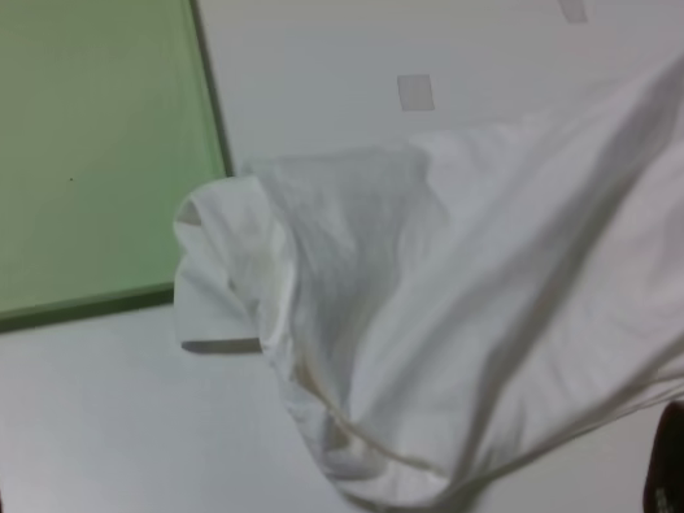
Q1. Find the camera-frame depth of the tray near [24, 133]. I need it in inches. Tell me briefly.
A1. Depth: 13.9 inches.

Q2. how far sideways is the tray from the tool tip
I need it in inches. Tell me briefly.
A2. 4.8 inches to the left, approximately.

